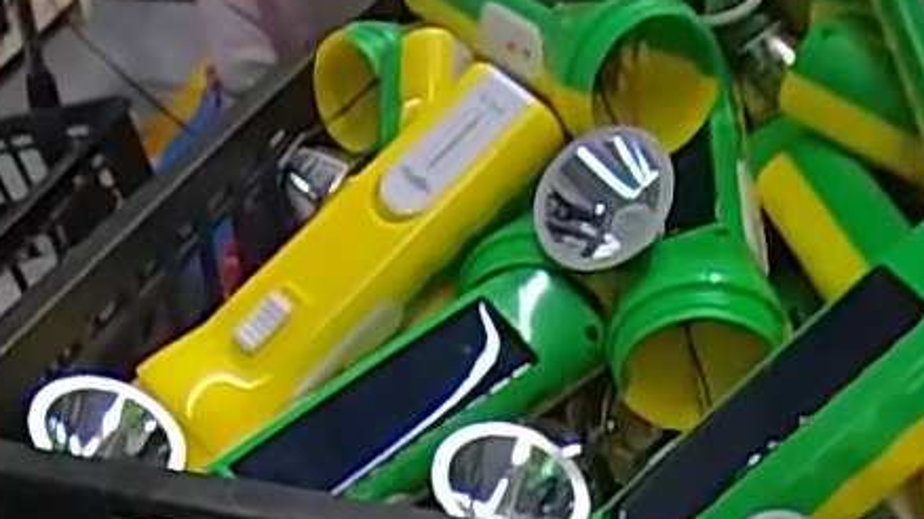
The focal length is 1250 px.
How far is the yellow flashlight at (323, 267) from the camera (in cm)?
39.0
